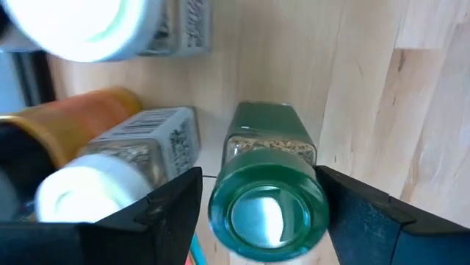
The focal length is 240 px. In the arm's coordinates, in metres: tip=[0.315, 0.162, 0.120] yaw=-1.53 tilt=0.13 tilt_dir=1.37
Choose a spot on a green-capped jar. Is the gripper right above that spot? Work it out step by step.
Green-capped jar: at (268, 210)
Spot straight below the gripper: (258, 176)
Error right in the picture ≈ 0.004 m
Error up in the picture ≈ 0.001 m
Picture right, in the arm's axes = (cos(yaw), sin(yaw)) = (cos(-1.53), sin(-1.53)) = (0.041, -0.999)
Picture up, in the arm's axes = (-sin(yaw), cos(yaw)) = (0.999, 0.041)
Move = error right × picture right + error up × picture up = 0.004 × (0.041, -0.999) + 0.001 × (0.999, 0.041) = (0.001, -0.004) m
New position = tip + move = (0.315, 0.162) + (0.001, -0.004) = (0.316, 0.158) m
Length of the move = √(0.001² + (-0.004)²) = 0.004 m
Lined up (within 0.02 m)? 0.004 < 0.02, so yes
